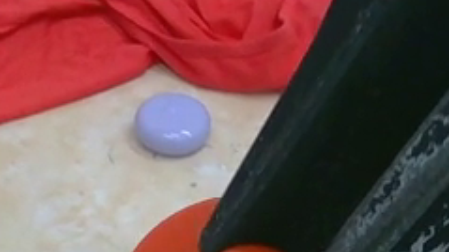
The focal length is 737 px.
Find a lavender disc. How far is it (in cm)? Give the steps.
Location: (173, 122)
Edge pixels: (134, 126), (209, 126)
Apparent span = 209 − 134 = 75 px
Real span ≈ 4.8 cm
Depth = focal length × real span / apparent span = 737 × 4.8 / 75 = 47.2 cm
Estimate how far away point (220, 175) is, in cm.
46.4
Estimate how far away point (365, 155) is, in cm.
11.4
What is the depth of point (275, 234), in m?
0.12
